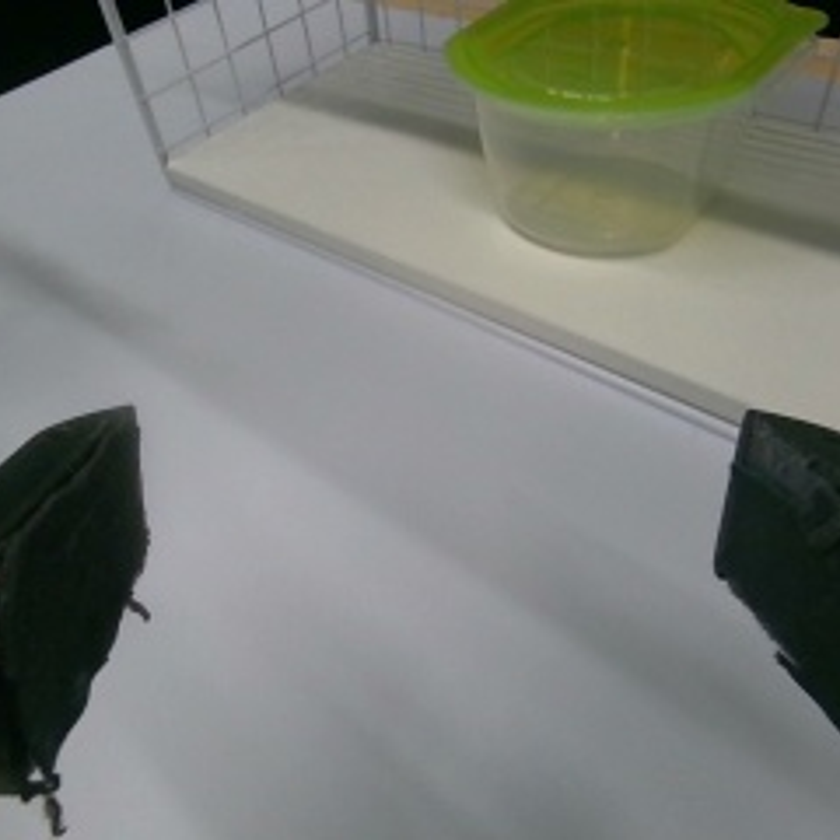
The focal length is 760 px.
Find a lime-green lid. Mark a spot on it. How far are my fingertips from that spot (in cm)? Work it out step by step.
Where the fingertips would meet: at (416, 463), depth ~ 11.2 cm
Lime-green lid: at (621, 61), depth ~ 24.6 cm
Forward = object depth - fingertip depth = 24.6 - 11.2 = 13.4 cm
Right of the fingertips ~ 7.7 cm
Down from the fingertips ~ -12.3 cm
Total distance = sqrt(forward**2 + right**2 + down**2) = sqrt(13.4**2 + 7.7**2 + (-12.3)**2) = 19.8 cm
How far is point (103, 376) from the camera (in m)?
0.28
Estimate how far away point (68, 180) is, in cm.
40.0
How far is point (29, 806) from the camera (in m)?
0.18
